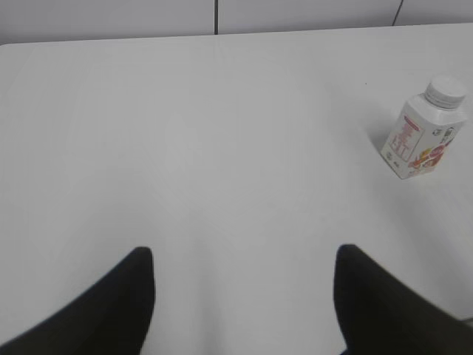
Is the gripper's left side, from the camera's view, the side facing the cap @ (445, 89)? Answer: no
Placing a thin print of this photo face up on a lightbox and looking down, which side would the bottle @ (421, 137) appear on: right or left? Answer: right
Imagine wiping the image blank with a sideways stroke beginning at the right border. Does the cap @ (445, 89) vanish ahead of the centre point? Answer: yes
